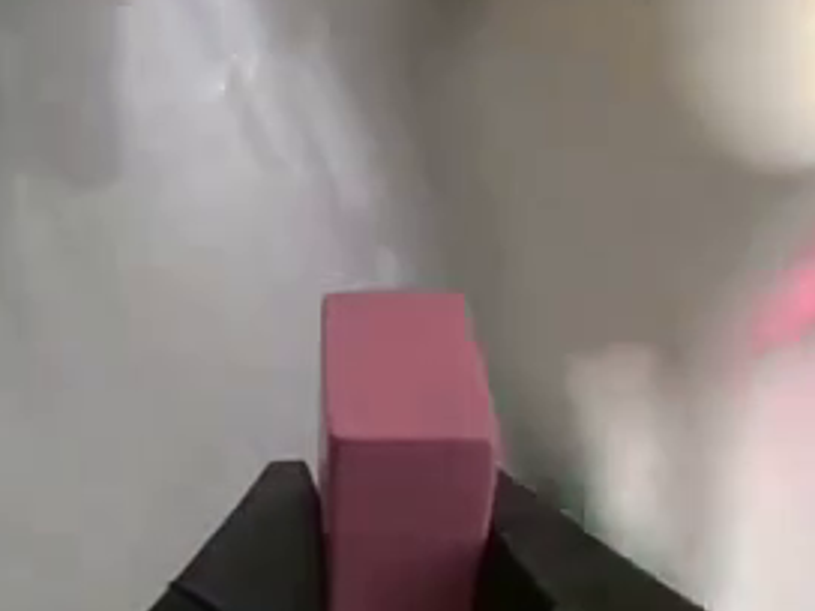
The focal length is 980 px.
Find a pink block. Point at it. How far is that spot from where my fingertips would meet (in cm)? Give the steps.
Where the fingertips would meet: at (366, 525), depth ~ 10.9 cm
Pink block: at (408, 468), depth ~ 8.1 cm
Ahead = object depth - fingertip depth = 8.1 - 10.9 = -2.8 cm
Right of the fingertips ~ 0.1 cm
Down from the fingertips ~ -0.9 cm
Total distance = sqrt(ahead**2 + right**2 + down**2) = sqrt((-2.8)**2 + 0.1**2 + (-0.9)**2) = 2.9 cm
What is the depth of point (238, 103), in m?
0.159
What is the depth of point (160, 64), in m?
0.150
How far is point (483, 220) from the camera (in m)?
0.194
